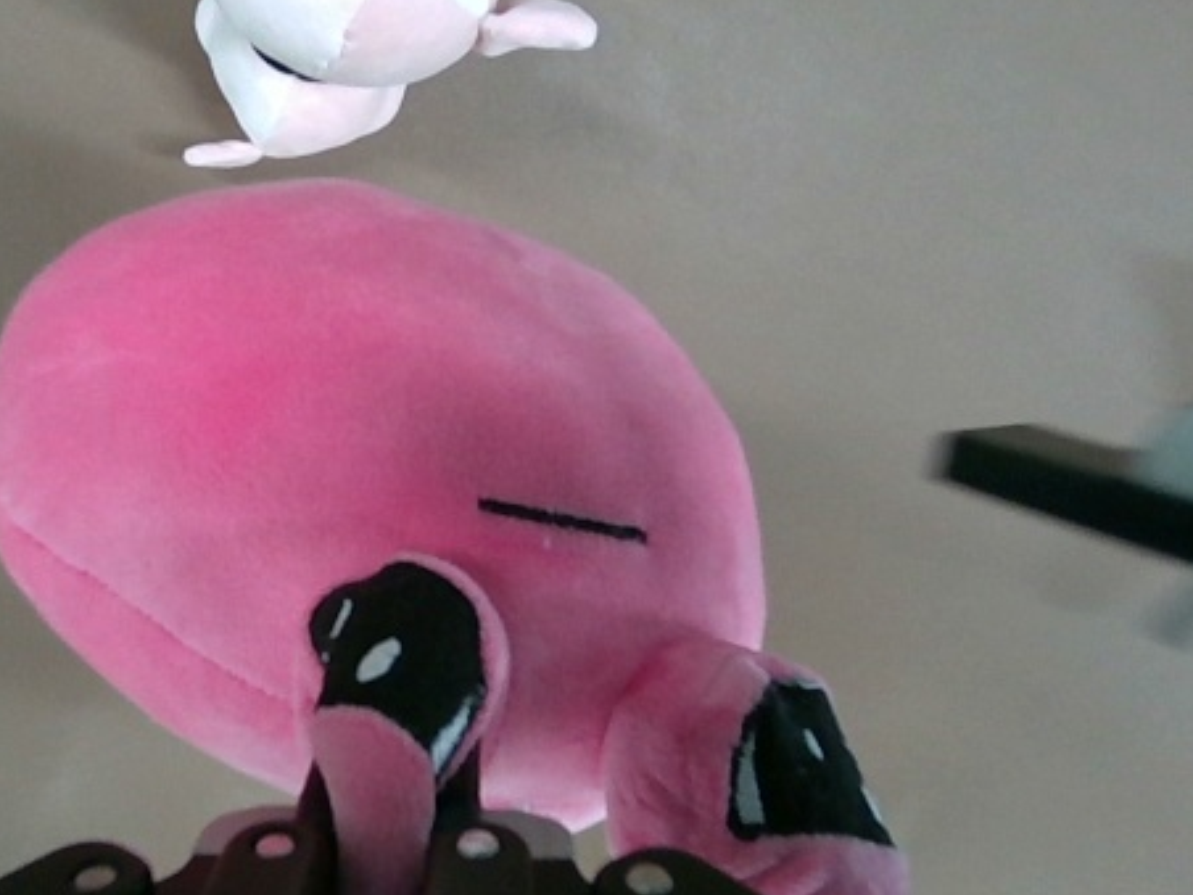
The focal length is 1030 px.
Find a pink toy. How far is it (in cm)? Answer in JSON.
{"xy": [354, 473], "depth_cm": 19.2}
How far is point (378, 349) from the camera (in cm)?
20.2
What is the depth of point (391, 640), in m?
0.153
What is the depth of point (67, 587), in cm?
20.9
